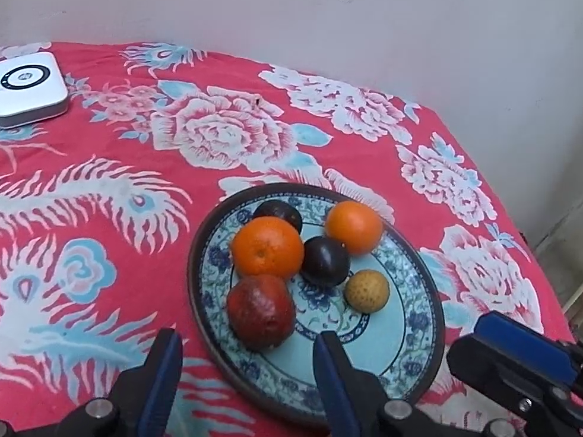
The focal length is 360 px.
1. What's the camera's distance to the blue-patterned plate at (403, 363)? Measure in m. Return JSON.
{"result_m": 0.174}
2. how wide would u say the reddish fruit at (260, 310) is
Measure in m. Return JSON.
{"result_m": 0.028}
3. From the camera's point of view, which is nearer: the reddish fruit at (260, 310) or the small tan fruit at (367, 291)? Return JSON.
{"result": "reddish fruit"}
